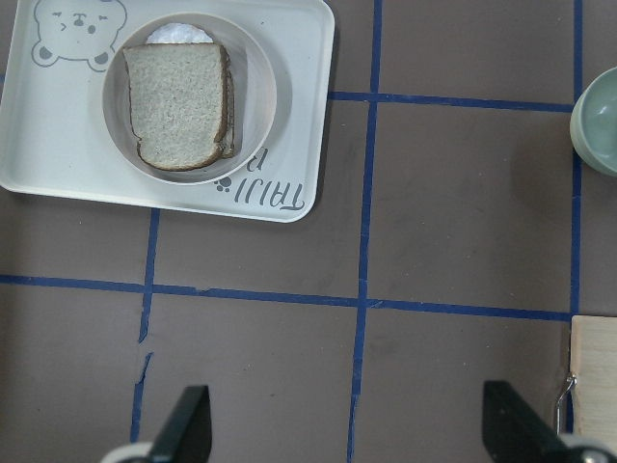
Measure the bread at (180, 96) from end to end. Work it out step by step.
True size ≈ 13.6 cm
Edge pixels: (175, 43), (189, 169)
Size in pixels = √((189 - 175)² + (169 - 43)²) = 127 px
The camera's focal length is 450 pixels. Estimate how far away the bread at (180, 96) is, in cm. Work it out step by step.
Depth = focal length × true size / size in pixels = 450 × 13.6 / 127 = 48.2 cm
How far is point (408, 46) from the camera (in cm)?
52.4
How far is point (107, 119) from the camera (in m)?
0.51
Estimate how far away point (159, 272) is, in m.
0.51
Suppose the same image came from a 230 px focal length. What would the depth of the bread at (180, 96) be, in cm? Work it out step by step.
Depth = focal length × true size / size in pixels = 230 × 13.6 / 127 = 24.6 cm
